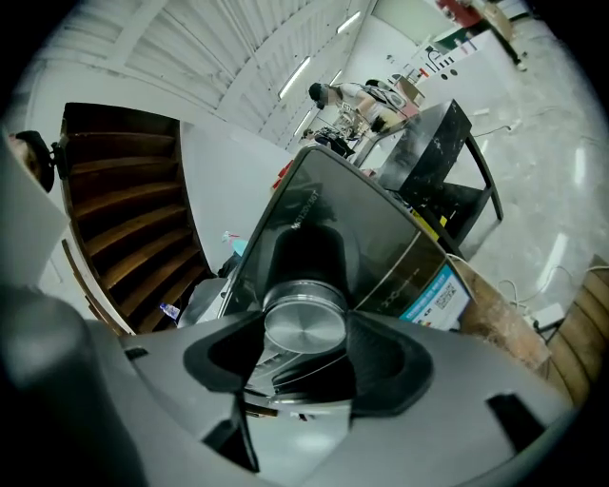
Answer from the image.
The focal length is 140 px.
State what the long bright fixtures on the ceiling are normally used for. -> They are used to light up the room.
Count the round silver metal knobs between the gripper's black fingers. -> one
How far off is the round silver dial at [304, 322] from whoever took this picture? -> 0.09 m
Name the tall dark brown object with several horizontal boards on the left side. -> a wooden shelf
